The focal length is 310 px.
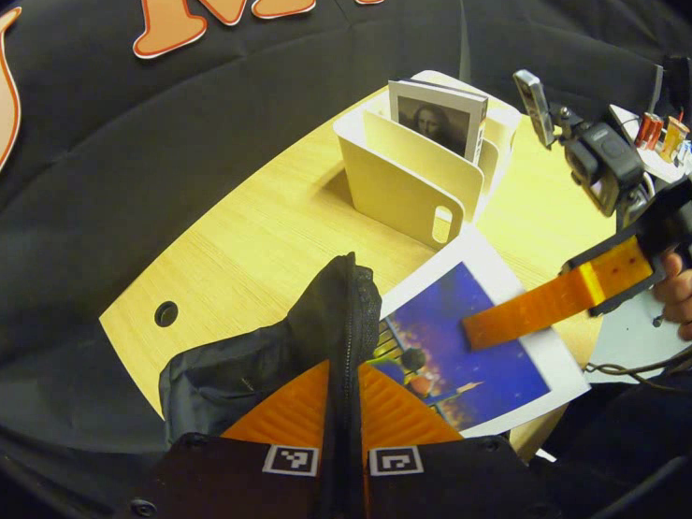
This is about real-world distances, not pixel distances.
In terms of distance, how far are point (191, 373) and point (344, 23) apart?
84.2 cm

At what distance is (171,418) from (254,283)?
0.291 meters

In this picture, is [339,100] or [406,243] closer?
[406,243]

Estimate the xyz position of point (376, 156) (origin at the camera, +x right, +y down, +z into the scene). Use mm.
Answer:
(44, -165, 399)

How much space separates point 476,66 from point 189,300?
3.677 ft

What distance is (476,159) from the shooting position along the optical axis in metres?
0.433

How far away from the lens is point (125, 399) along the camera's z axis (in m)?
0.424

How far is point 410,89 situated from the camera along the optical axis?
1.273ft

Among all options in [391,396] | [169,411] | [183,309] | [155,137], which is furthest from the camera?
[183,309]

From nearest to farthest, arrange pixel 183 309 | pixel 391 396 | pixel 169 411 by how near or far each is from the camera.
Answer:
pixel 391 396 < pixel 169 411 < pixel 183 309

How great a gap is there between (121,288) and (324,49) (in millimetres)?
770

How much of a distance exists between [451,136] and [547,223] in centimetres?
28.6

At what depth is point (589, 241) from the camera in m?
0.459

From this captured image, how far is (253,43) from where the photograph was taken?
38.9 cm

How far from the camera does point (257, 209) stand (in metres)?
0.602

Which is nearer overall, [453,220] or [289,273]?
[453,220]

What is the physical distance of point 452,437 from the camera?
79mm

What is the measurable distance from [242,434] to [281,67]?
0.661 metres

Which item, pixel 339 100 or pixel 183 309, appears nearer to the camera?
pixel 183 309

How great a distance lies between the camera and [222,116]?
474 mm

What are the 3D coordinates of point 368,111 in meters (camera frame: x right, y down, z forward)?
(0.041, -0.282, 0.446)

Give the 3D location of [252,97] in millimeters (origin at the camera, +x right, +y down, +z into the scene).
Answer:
(-185, -367, 497)

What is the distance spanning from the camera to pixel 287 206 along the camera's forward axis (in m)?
0.595
